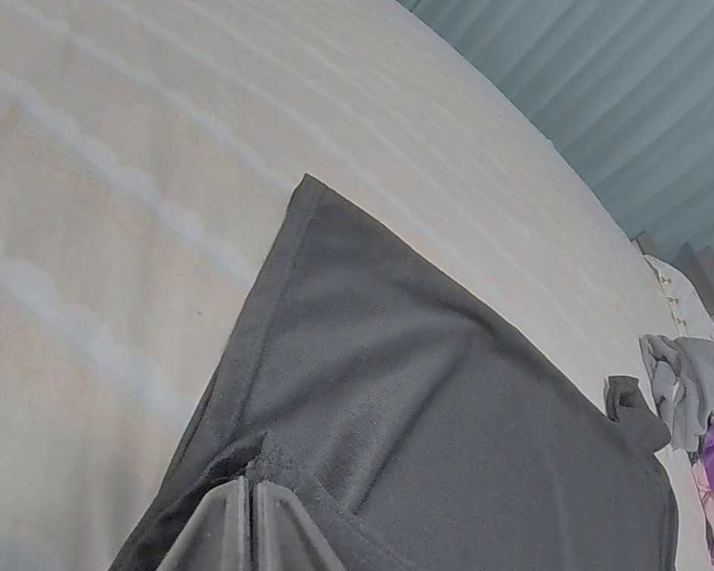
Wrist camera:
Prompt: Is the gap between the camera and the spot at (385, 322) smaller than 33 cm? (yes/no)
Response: Yes.

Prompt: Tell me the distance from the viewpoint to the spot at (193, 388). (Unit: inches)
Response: 5.7 in.

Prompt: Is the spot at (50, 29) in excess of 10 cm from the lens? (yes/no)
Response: Yes.

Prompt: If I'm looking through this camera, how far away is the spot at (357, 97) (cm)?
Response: 39.4 cm.

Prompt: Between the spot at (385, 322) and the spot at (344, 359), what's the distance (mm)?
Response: 42 mm.

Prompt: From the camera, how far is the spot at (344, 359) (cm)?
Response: 19.7 cm.

